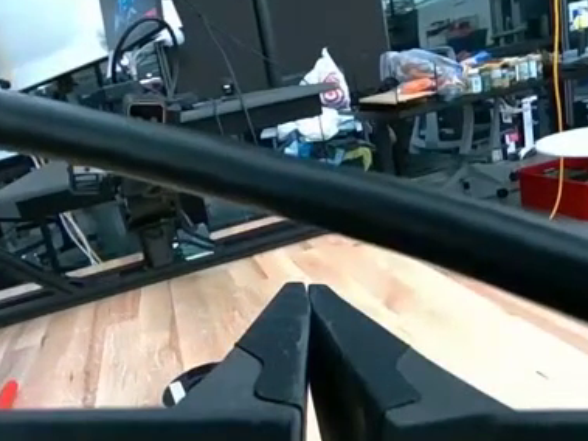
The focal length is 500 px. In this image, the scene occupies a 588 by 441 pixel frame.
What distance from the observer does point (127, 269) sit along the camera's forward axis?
77.1cm

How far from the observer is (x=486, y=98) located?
7.913ft

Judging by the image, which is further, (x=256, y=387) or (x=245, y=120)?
(x=245, y=120)

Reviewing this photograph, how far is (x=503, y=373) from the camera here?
399mm

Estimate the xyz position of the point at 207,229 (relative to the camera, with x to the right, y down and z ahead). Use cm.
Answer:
(-15.4, 1.5, 87.4)

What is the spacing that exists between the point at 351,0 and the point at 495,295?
3.484 metres

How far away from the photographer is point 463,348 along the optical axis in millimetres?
440

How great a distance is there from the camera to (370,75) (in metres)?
3.733

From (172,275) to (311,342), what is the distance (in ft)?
2.285

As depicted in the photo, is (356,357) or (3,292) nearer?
(356,357)

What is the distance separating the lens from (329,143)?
3296mm

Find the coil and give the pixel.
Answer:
(179, 390)

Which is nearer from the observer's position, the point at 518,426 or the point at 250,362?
the point at 518,426

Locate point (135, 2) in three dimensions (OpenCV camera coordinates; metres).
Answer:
(-0.388, -0.533, 1.194)

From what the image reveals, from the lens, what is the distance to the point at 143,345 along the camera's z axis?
1.829ft

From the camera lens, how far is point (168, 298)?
26.68 inches

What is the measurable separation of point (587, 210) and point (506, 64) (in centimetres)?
92.4

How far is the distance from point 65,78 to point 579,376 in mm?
3753
